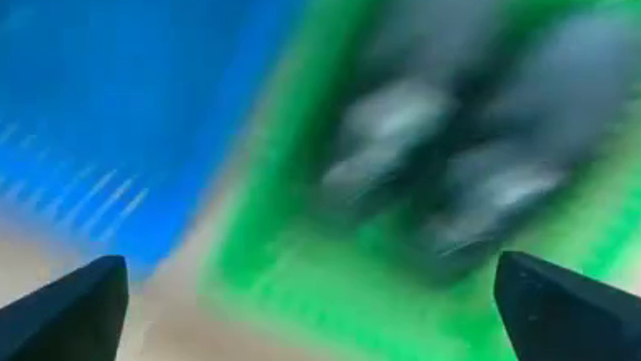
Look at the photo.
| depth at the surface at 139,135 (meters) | 0.212 |
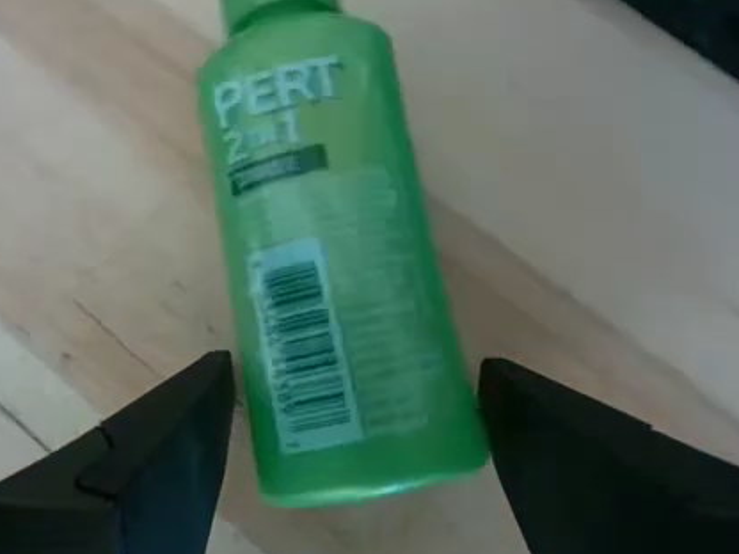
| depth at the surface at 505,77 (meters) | 0.128 |
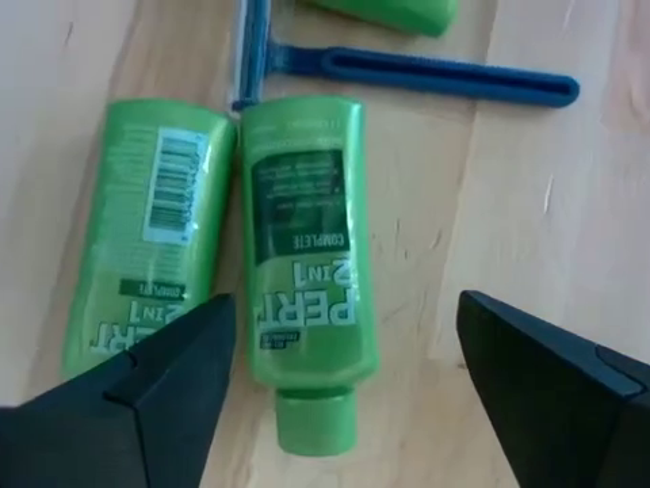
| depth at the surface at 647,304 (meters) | 0.147 |
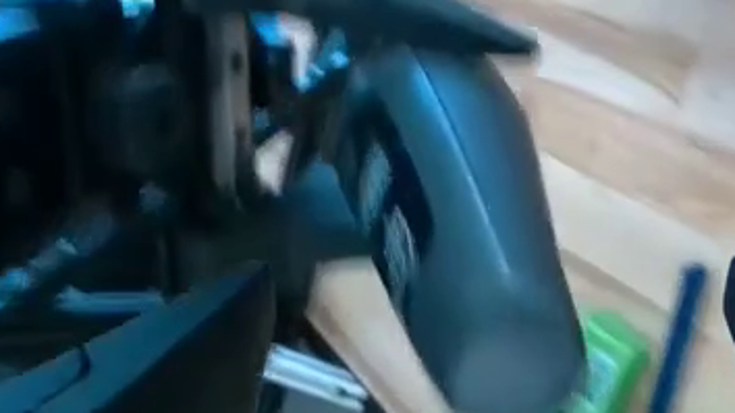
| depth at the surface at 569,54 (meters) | 0.385 |
